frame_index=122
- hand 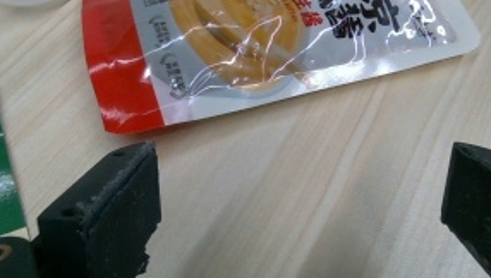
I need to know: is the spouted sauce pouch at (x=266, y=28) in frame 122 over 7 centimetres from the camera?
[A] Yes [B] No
[A]
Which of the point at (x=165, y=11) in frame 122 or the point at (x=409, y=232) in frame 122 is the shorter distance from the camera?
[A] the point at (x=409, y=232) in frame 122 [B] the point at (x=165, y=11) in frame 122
[A]
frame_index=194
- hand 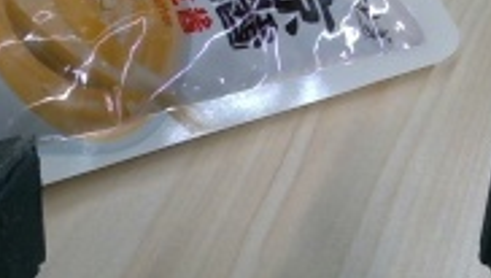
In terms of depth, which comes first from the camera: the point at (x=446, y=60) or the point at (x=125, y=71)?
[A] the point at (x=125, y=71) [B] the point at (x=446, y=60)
[A]
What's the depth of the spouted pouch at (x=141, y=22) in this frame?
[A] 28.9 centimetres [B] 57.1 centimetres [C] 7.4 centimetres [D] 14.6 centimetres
[D]
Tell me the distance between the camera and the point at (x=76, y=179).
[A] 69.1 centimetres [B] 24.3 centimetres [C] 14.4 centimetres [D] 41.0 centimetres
[C]
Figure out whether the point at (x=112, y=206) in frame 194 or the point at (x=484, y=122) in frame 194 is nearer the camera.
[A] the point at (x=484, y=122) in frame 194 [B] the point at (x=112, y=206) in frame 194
[B]
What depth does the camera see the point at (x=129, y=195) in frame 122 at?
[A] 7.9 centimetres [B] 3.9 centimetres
[A]
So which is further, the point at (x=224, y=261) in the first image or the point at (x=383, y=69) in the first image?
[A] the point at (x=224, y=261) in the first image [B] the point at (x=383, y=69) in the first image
[B]
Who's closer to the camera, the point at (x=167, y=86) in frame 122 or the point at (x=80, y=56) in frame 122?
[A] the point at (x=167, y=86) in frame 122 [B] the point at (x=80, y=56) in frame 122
[A]
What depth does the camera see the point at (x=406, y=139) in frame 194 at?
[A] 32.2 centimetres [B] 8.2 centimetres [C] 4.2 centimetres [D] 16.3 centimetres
[D]
